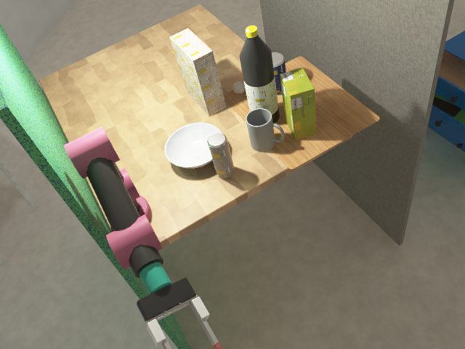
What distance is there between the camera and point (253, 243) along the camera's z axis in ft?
7.237

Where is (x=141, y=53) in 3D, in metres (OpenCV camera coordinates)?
(-0.351, -0.466, 1.755)

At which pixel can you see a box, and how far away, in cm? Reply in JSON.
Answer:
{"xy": [198, 71], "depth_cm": 132.5}

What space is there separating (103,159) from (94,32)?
10.148 feet

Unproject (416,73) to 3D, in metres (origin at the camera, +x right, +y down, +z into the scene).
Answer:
(0.562, -0.307, 1.392)

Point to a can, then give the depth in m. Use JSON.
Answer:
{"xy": [221, 155], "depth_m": 1.205}

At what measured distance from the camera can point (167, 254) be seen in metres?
2.252

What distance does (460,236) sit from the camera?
2043 mm

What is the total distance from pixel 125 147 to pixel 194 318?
0.943 m

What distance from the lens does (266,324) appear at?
76.49 inches

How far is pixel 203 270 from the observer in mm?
2163

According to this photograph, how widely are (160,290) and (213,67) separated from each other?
0.705m

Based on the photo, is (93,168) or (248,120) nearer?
(93,168)

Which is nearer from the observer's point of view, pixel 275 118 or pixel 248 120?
pixel 248 120

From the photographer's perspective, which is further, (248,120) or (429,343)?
(429,343)

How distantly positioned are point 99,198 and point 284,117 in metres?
0.649

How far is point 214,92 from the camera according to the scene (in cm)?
140.6

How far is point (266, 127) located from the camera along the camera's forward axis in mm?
1252

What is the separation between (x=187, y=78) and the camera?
144.8cm
